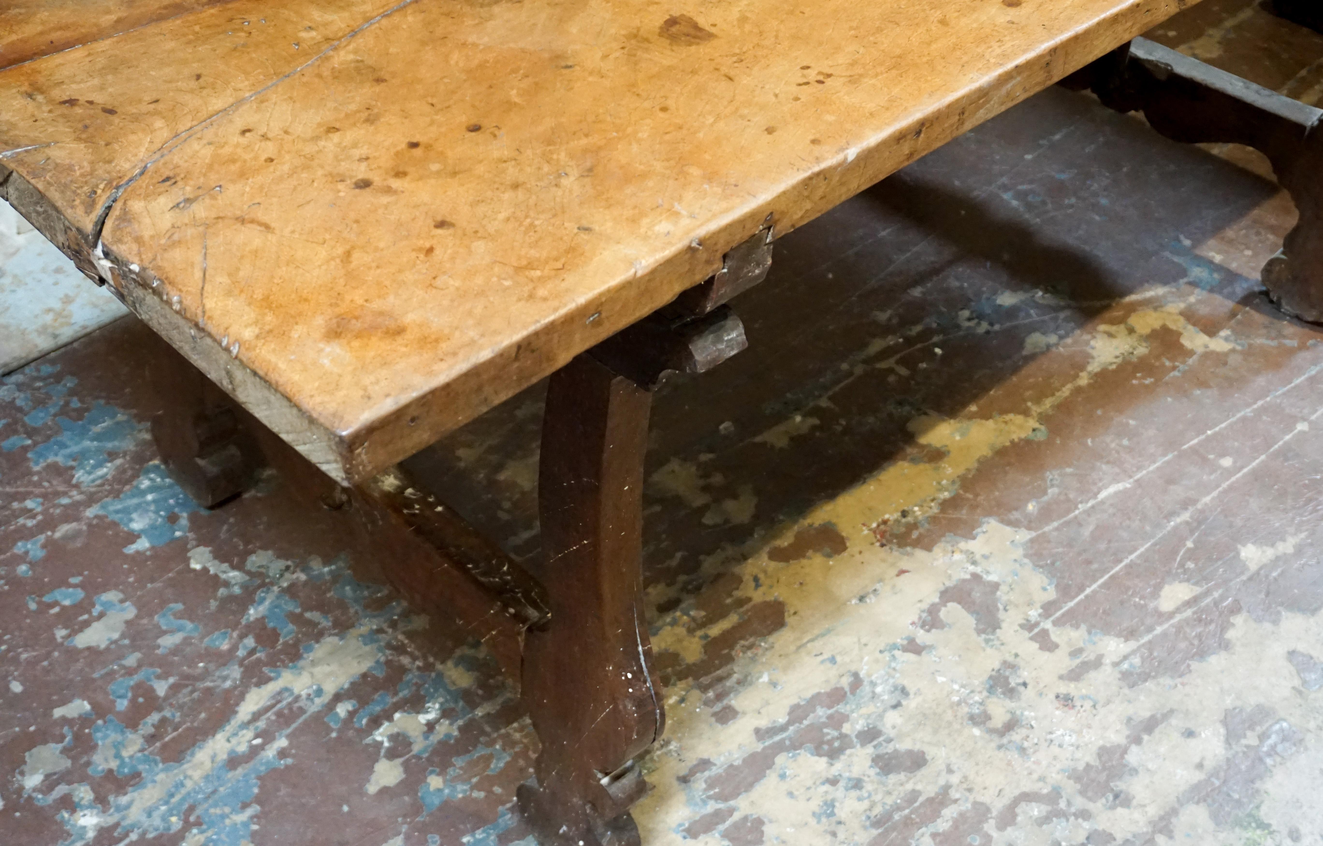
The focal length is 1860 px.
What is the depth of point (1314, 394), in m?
2.669
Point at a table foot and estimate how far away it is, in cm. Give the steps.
Location: (203, 436)
Opposite edges: (167, 362), (230, 496)
Size in the image = √((230 − 167)² + (496 − 362)²) = 148 px
Physical size ≈ 19.0 cm
Distance from the camera = focal length × physical size / size in the image = 1860 × 19.0 / 148 = 238.8 cm
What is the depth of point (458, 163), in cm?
179.2
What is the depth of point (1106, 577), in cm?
238.4
